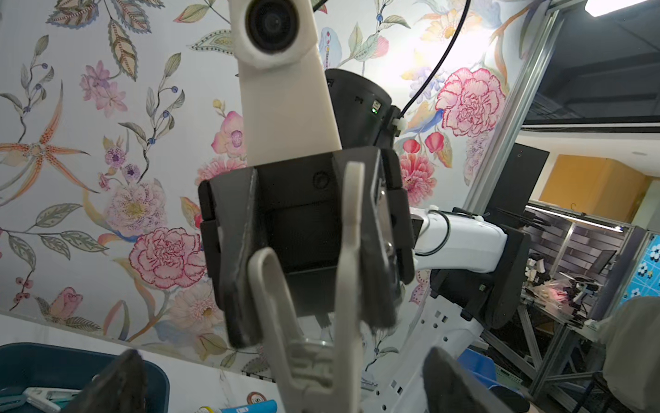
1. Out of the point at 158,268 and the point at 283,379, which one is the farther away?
The point at 158,268
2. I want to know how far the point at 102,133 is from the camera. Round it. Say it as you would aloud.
Fifty-four centimetres
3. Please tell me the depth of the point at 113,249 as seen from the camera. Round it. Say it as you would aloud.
Fifty-eight centimetres
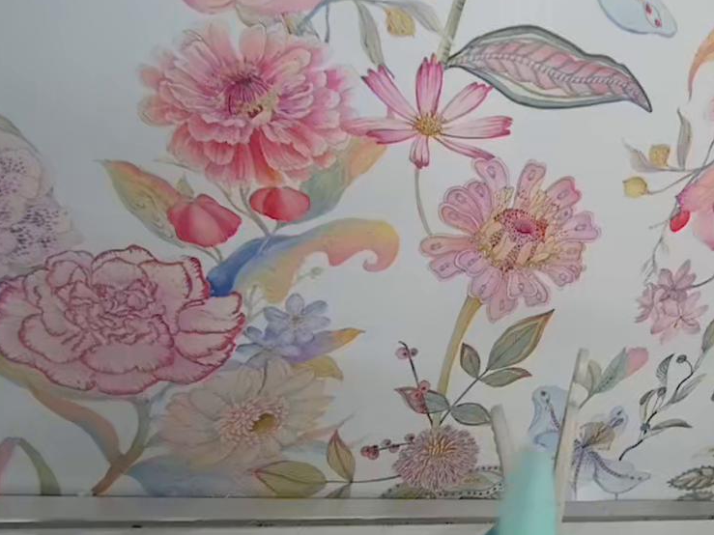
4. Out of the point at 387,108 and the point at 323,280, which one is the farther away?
The point at 323,280
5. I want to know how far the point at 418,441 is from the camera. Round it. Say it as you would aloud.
Sixty-six centimetres
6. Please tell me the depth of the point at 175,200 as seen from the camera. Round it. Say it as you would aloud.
Fifty centimetres
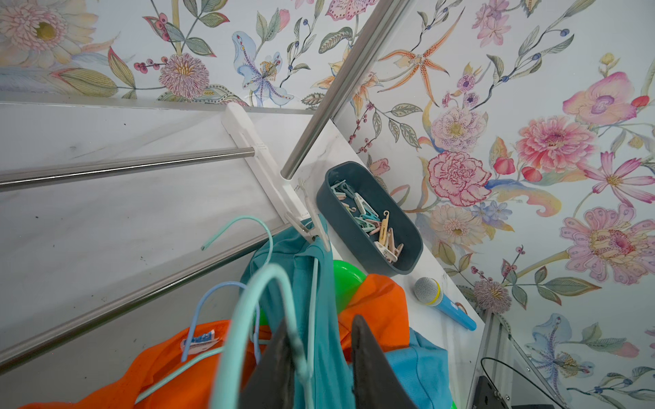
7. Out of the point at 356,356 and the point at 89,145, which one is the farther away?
The point at 89,145
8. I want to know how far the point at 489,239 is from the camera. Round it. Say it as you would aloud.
Fifty-nine centimetres
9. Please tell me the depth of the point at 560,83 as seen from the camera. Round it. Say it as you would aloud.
Forty-six centimetres
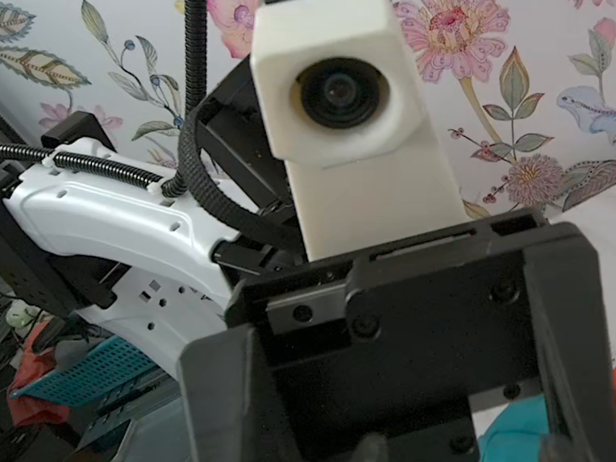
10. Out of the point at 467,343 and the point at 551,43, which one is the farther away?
The point at 551,43
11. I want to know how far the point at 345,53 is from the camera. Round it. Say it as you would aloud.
Eleven centimetres
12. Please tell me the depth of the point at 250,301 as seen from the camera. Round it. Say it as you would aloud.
Sixteen centimetres
